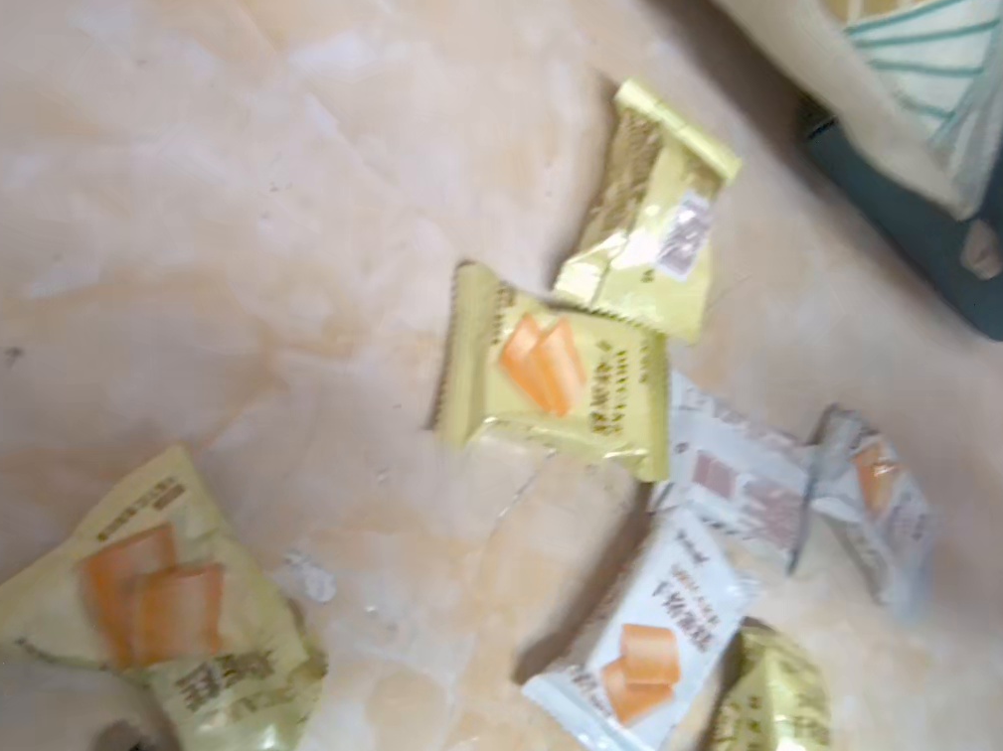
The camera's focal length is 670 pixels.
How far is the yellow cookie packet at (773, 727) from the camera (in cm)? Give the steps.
True size: about 4.0 cm
Opposite edges: (712, 732), (830, 724)
Size in pixels = sqrt((830 - 712)^2 + (732 - 724)^2) = 118 px
Distance = focal length * true size / size in pixels = 670 * 4.0 / 118 = 22.7 cm
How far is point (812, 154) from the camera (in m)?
0.317
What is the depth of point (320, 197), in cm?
19.1
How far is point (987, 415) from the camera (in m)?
0.388
